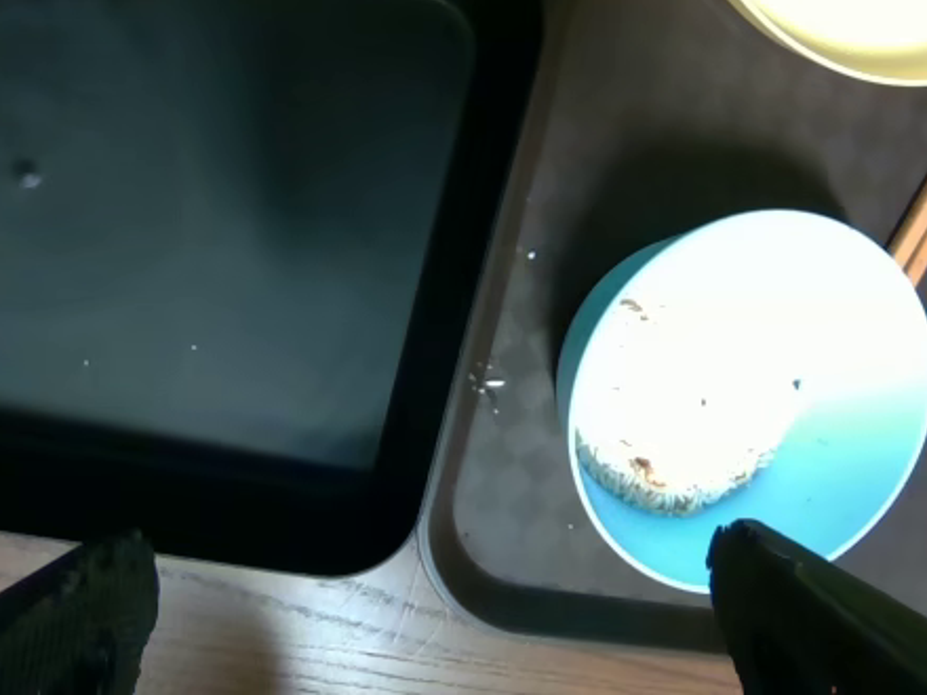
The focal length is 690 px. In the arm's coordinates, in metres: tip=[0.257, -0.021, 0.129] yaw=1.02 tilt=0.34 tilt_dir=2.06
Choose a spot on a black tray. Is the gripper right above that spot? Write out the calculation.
Black tray: pixel (346, 81)
Where the gripper would land: (354, 349)
Offset right in the picture: about -0.002 m
Offset up in the picture: about 0.087 m
Picture right, in the arm's axes = (cos(yaw), sin(yaw)) = (cos(1.02), sin(1.02)) = (0.523, 0.852)
Picture up, in the arm's axes = (-sin(yaw), cos(yaw)) = (-0.852, 0.523)
Move = offset right * picture right + offset up * picture up = -0.002 * (0.523, 0.852) + 0.087 * (-0.852, 0.523) = (-0.075, 0.044) m
New position = tip + move = (0.257, -0.021) + (-0.075, 0.044) = (0.182, 0.023) m
Distance to move = sqrt((-0.075)^2 + 0.044^2) = 0.087 m
Lined up (within 0.02 m)? 0.087 >= 0.02, so no
